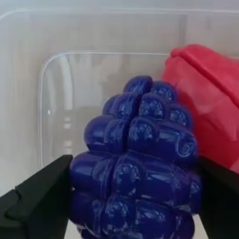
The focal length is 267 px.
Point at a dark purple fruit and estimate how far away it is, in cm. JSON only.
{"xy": [137, 170], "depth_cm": 8.4}
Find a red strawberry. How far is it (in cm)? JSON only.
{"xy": [231, 112], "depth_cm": 10.4}
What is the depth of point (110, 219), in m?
0.08
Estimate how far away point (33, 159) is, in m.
0.16
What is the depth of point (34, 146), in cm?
15.6
